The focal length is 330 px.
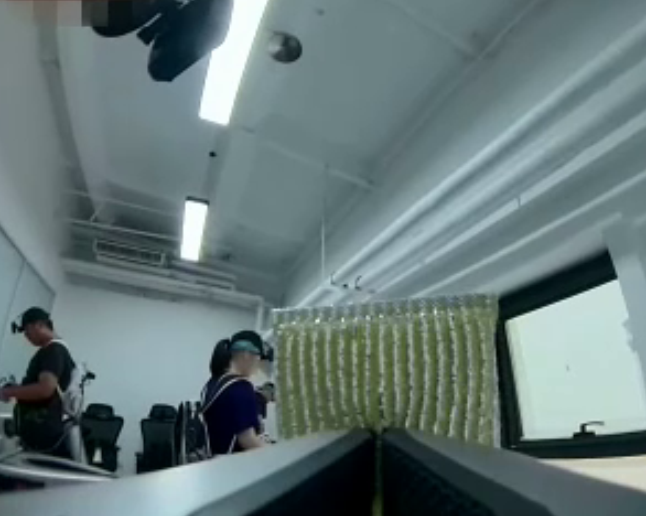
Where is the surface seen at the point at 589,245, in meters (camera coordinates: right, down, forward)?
(1.202, -0.066, 1.212)

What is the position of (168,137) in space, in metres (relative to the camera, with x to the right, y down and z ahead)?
(-1.471, -1.119, 3.001)

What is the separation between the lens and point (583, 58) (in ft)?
3.707

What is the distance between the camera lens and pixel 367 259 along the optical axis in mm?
1959

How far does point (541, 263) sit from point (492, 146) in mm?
702

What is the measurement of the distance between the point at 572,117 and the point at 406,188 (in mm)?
1512

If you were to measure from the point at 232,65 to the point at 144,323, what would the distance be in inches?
149.40

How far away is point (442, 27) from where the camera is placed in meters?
1.795

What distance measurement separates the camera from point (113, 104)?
2.641 m

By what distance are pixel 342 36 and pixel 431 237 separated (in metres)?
1.475

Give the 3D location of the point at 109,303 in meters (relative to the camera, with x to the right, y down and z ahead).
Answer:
(-2.926, 0.585, 4.261)

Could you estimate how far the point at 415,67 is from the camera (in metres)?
2.117

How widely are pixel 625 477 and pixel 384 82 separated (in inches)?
110.12

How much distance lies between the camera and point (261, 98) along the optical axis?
98.53 inches

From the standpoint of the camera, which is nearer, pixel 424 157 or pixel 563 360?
pixel 563 360

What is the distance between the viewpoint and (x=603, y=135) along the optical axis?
91.9cm

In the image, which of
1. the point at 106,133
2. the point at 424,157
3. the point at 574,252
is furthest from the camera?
the point at 106,133

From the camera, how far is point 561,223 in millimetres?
1293

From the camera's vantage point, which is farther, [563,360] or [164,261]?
[164,261]

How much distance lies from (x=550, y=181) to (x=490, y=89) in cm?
86.4

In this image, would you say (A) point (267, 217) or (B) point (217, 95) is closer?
(B) point (217, 95)

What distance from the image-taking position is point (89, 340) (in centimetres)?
391.8

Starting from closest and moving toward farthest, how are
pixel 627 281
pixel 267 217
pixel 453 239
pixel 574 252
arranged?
pixel 627 281 → pixel 574 252 → pixel 453 239 → pixel 267 217
